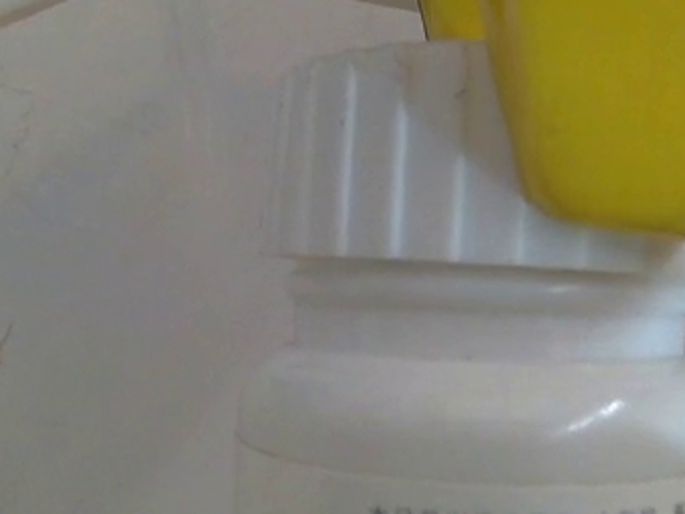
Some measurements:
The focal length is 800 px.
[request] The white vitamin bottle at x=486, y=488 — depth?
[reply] It's about 49 mm away.
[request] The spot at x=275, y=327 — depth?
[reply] It's about 323 mm away.
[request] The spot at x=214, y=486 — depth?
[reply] It's about 262 mm away.
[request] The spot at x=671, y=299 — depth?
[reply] It's about 56 mm away.
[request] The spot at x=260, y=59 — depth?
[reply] It's about 536 mm away.
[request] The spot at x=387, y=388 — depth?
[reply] It's about 53 mm away.
